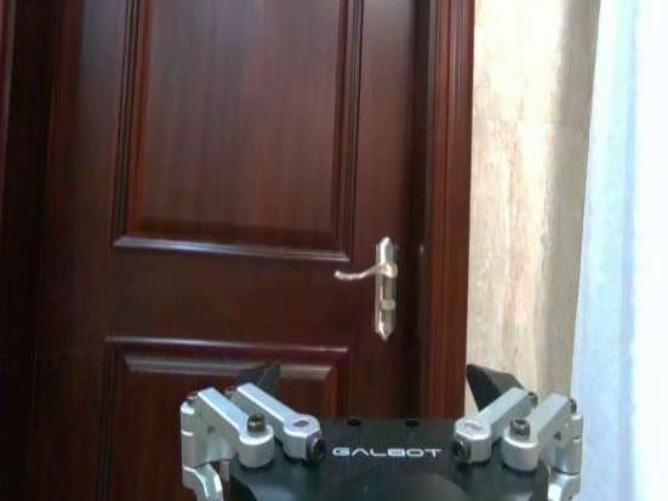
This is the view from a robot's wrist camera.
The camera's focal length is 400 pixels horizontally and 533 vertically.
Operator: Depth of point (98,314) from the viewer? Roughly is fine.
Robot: Estimated at 741 mm.
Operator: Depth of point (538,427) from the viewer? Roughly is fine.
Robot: Estimated at 131 mm.
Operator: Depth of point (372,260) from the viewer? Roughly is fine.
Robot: Estimated at 775 mm.
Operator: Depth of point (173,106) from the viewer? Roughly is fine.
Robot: Estimated at 763 mm.
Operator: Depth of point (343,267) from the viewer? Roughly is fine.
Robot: Estimated at 772 mm.
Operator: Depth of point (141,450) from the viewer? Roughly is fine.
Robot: Estimated at 736 mm.
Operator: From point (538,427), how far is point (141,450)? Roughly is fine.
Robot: Straight line: 771 mm.
